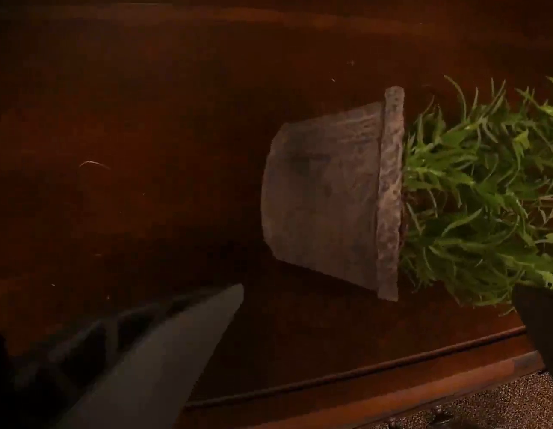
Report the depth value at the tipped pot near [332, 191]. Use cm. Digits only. 16.2
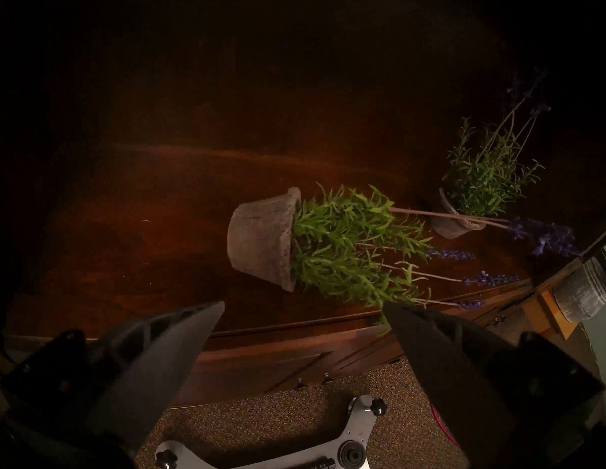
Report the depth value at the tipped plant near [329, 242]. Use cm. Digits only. 21.4
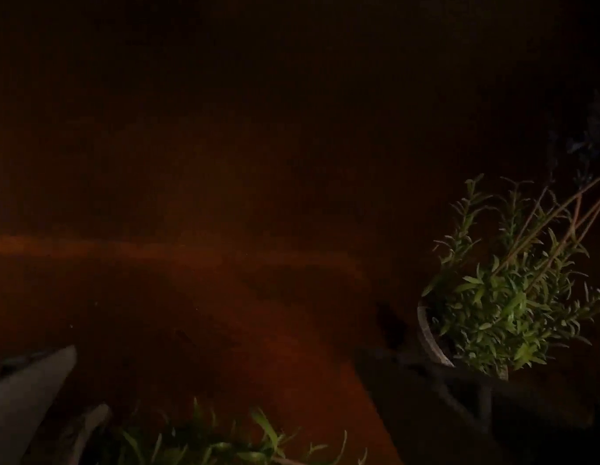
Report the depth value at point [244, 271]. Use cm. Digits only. 39.8
